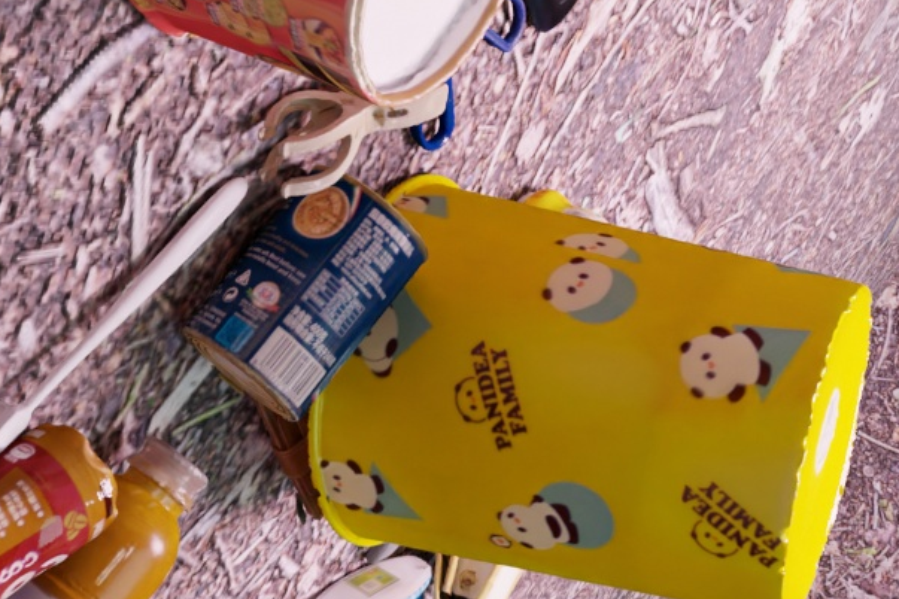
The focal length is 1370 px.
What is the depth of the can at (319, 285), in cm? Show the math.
Endpoints: (381, 195), (230, 382)
Physical size ≈ 12.1 cm
Size in the image = √((381 - 230)² + (382 - 195)²) = 240 px
Distance = focal length × physical size / size in the image = 1370 × 12.1 / 240 = 69.1 cm
